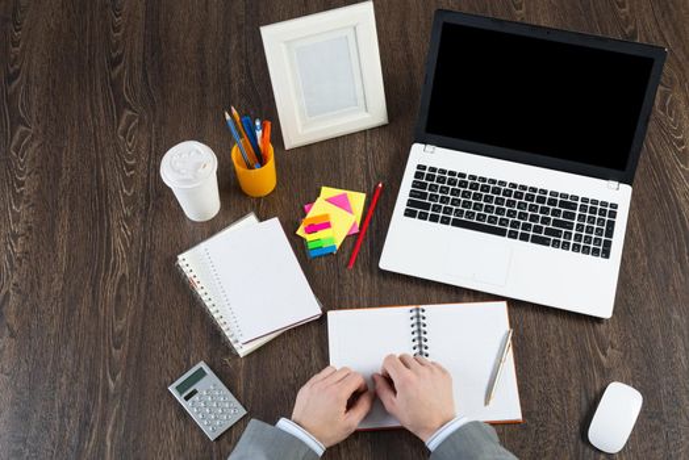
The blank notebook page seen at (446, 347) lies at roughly 5.1 feet from the camera.
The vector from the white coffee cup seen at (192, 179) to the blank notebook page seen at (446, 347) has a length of 1.5 feet.
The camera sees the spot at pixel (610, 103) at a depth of 5.3 feet.
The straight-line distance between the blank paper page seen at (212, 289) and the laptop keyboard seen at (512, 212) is 1.6 feet.
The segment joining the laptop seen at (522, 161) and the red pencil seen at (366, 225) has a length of 0.9 feet.
